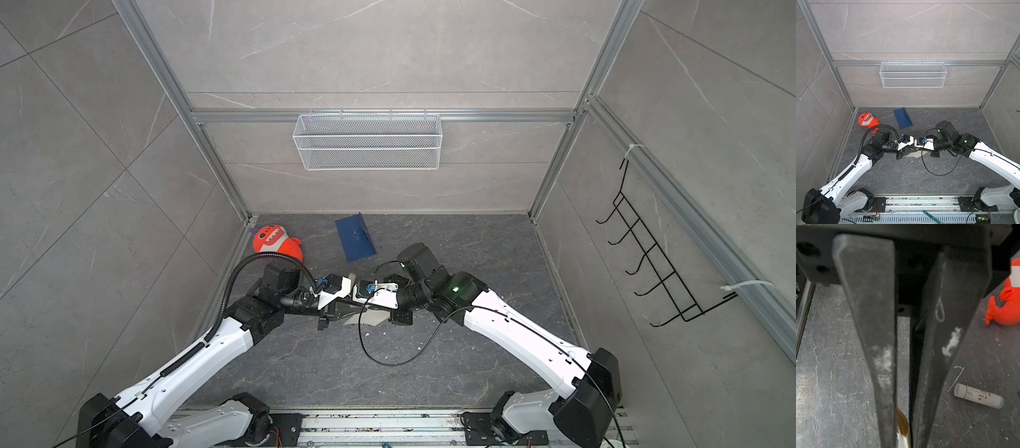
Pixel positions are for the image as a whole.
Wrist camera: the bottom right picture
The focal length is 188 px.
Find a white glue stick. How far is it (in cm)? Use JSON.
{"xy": [978, 395], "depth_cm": 36.8}
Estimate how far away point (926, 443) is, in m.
0.088
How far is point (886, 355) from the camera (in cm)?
7.5
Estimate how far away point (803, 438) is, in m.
0.297
